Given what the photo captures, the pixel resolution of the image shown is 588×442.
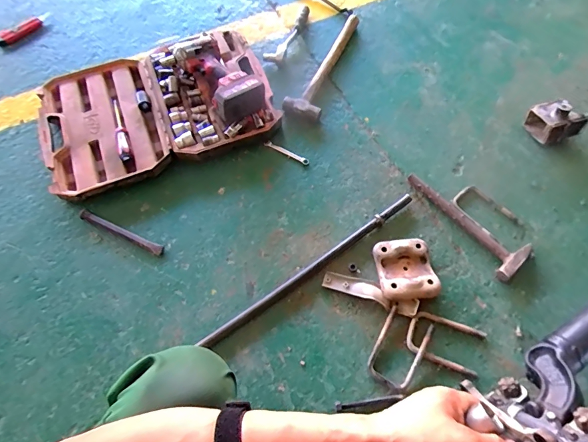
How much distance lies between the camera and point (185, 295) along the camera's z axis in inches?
31.92

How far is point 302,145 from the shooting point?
3.195 feet

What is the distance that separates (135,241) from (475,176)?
0.812 meters

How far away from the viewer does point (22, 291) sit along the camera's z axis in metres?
0.821

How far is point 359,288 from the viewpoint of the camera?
2.631ft

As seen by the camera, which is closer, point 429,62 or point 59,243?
point 59,243

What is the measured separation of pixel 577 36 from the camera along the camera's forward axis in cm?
107.5

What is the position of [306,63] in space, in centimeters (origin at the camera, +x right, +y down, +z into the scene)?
(3.7, -44.9, 107.7)

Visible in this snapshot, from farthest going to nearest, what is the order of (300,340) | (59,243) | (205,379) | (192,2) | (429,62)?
(192,2)
(429,62)
(59,243)
(300,340)
(205,379)

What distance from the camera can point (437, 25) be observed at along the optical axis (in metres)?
1.118

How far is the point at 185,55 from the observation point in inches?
37.48

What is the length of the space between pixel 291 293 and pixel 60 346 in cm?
48.2

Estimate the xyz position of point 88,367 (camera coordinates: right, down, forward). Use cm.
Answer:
(-40.9, 29.0, 75.0)

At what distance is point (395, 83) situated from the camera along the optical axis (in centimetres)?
103.9

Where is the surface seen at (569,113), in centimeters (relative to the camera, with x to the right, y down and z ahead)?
(64.6, -25.2, 88.4)

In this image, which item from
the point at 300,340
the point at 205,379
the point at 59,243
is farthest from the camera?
the point at 59,243

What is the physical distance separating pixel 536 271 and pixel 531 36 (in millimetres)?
716

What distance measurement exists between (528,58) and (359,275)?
79.9 centimetres

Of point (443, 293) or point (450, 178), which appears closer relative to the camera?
point (443, 293)

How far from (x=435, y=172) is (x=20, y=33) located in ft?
4.141

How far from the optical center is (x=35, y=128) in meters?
0.984

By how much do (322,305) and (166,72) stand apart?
72.0 centimetres

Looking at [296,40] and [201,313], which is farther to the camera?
[296,40]
